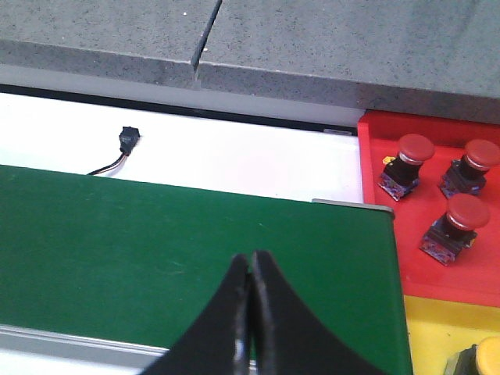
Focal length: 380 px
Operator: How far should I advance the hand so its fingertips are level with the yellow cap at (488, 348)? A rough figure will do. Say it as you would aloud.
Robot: Nine centimetres.
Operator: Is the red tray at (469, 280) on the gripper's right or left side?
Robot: Right.
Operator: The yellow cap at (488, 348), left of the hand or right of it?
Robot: Right.
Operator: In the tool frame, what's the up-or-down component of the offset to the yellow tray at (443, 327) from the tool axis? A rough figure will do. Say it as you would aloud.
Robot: Nineteen centimetres down.
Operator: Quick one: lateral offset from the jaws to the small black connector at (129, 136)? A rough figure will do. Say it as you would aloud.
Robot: Sixteen centimetres left.
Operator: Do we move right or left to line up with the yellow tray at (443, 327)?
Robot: Right.
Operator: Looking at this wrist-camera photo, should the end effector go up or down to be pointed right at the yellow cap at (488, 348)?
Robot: Down.
